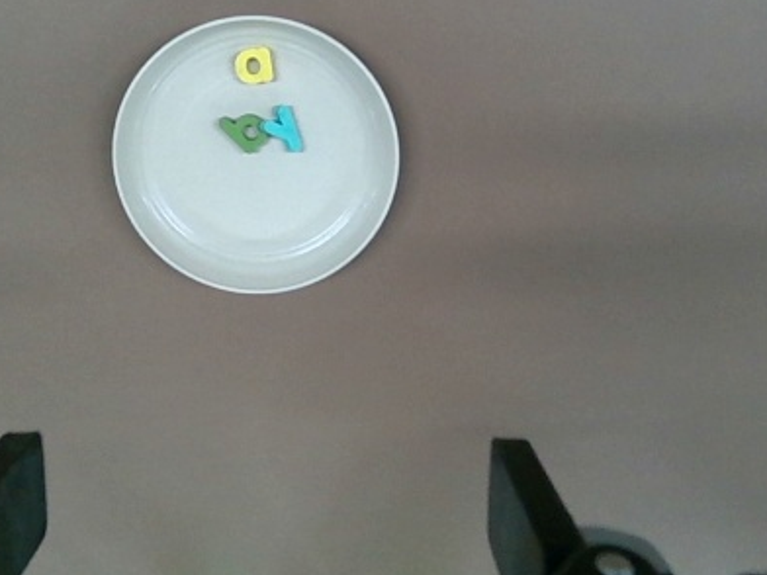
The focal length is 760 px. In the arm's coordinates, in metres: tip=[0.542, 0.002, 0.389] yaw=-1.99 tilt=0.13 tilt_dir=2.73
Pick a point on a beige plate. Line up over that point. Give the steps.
Beige plate: pixel (202, 216)
Spot straight below the gripper: (301, 131)
Offset right in the image ≈ -0.074 m
Offset up in the image ≈ -0.062 m
Image right, in the arm's axes = (cos(yaw), sin(yaw)) = (cos(-1.99), sin(-1.99)) = (-0.407, -0.913)
Image up, in the arm's axes = (-sin(yaw), cos(yaw)) = (0.913, -0.407)
Move = offset right * image right + offset up * image up = -0.074 * (-0.407, -0.913) + (-0.062) * (0.913, -0.407) = (-0.026, 0.093) m
Target = tip + move = (0.542, 0.002) + (-0.026, 0.093) = (0.516, 0.095) m
Length of the move = sqrt((-0.026)^2 + 0.093^2) = 0.097 m
Lined up before the move (within 0.02 m)? 0.097 >= 0.02, so no
